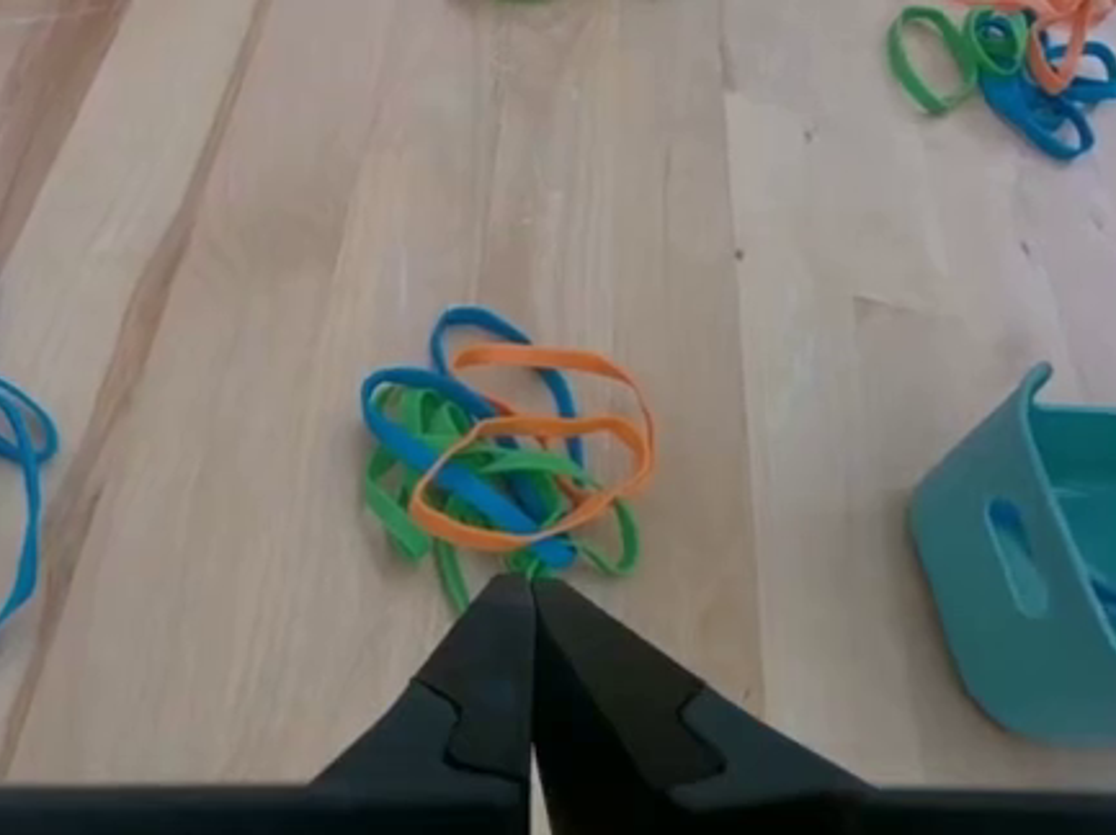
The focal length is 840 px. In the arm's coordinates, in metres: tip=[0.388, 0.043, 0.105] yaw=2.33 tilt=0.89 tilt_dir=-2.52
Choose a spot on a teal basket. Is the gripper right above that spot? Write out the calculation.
Teal basket: pixel (1094, 511)
Where the gripper would land: (420, 767)
Offset right in the picture ~ 0.229 m
Offset up in the picture ~ 0.090 m
Picture right, in the arm's axes = (cos(yaw), sin(yaw)) = (cos(2.33), sin(2.33)) = (-0.688, 0.725)
Picture up, in the arm's axes = (-sin(yaw), cos(yaw)) = (-0.725, -0.688)
Move = offset right * picture right + offset up * picture up = 0.229 * (-0.688, 0.725) + 0.090 * (-0.725, -0.688) = (-0.223, 0.104) m
Target = tip + move = (0.388, 0.043) + (-0.223, 0.104) = (0.165, 0.147) m
Length of the move = sqrt((-0.223)**2 + 0.104**2) = 0.246 m
Lined up (within 0.02 m)? 0.246 >= 0.02, so no
